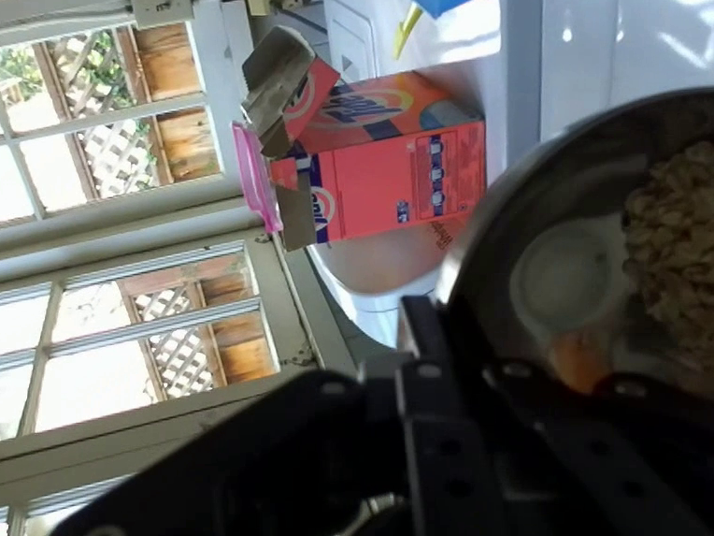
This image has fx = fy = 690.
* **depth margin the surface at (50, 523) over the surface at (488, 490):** 81.2 cm
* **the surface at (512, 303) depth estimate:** 19.7 cm
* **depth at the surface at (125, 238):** 147.5 cm
